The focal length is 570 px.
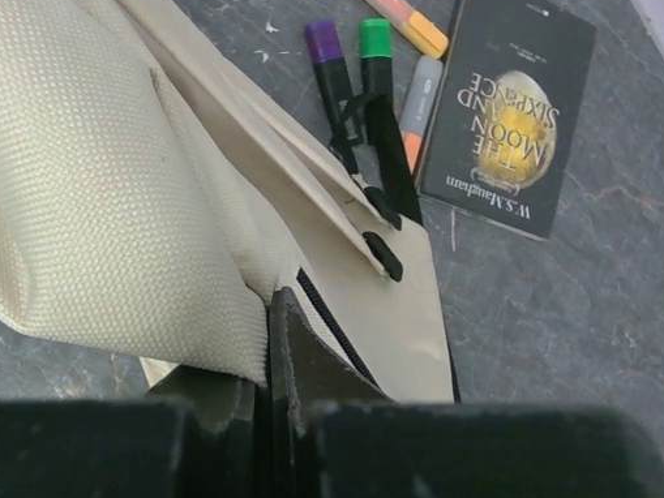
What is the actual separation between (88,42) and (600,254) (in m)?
0.606

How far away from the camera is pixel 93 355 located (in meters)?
0.407

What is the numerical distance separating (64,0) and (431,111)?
1.461ft

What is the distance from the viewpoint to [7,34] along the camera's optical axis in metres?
0.082

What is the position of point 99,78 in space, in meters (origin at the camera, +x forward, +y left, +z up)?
(0.088, 0.038, 0.028)

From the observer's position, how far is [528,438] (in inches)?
1.37

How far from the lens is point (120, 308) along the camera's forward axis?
86 millimetres

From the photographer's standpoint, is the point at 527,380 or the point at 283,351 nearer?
the point at 283,351

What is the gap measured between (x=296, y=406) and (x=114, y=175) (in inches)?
1.78

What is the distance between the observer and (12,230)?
87 mm

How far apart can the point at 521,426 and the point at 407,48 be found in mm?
508

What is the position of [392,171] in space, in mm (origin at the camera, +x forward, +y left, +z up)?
(462, -47, 63)

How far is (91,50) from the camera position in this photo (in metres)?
0.089

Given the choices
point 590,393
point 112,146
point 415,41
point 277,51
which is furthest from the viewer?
point 590,393

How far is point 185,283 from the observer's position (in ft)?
0.294

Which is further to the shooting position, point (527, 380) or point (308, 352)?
point (527, 380)

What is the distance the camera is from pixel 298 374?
87 mm

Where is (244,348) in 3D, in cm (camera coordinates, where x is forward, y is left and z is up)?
(9.5, 1.5, -1.7)

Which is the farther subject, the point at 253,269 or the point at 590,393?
the point at 590,393

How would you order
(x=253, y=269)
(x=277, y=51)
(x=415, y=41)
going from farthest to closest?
(x=415, y=41) > (x=277, y=51) > (x=253, y=269)

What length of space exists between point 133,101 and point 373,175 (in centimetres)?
40.9

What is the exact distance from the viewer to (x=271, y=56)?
0.455m

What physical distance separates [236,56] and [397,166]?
0.512ft
